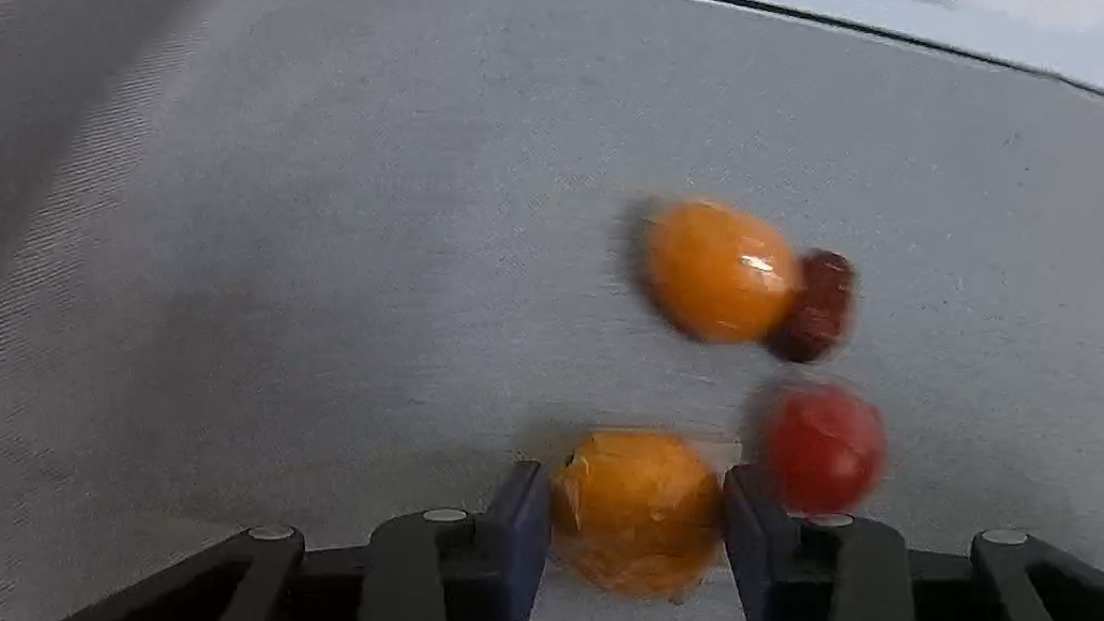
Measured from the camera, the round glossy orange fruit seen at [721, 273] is 0.203 m away.
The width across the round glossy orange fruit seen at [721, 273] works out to 0.041 m.
